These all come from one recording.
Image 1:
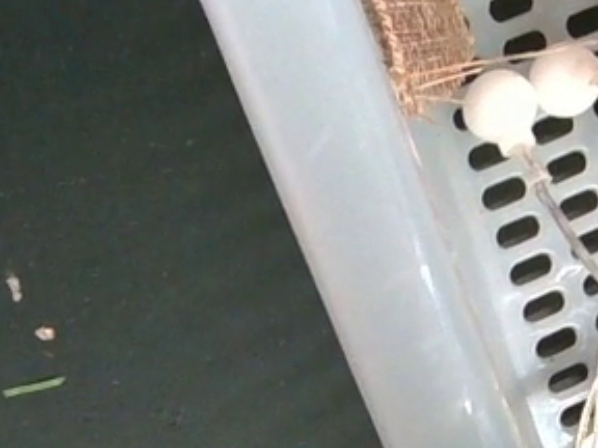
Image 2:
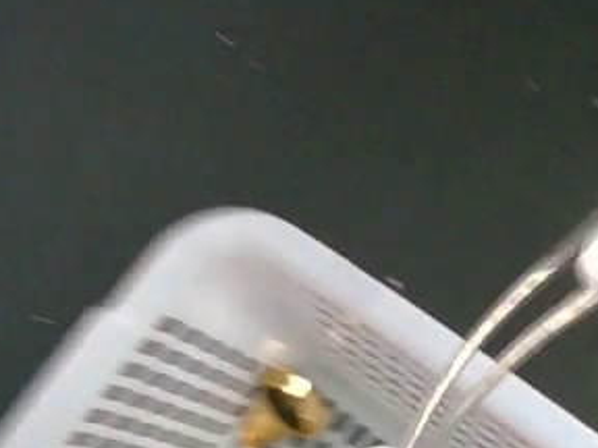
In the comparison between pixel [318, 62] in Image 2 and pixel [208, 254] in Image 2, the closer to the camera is pixel [208, 254] in Image 2.
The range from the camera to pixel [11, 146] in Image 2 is 44.6 cm.
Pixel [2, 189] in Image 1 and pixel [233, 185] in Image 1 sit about 4.8 cm from each other.
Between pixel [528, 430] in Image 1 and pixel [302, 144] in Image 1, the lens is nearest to pixel [302, 144] in Image 1.
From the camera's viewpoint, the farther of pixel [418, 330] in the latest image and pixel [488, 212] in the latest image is pixel [488, 212] in the latest image.
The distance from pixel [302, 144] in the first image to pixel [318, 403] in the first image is 12.0 cm.
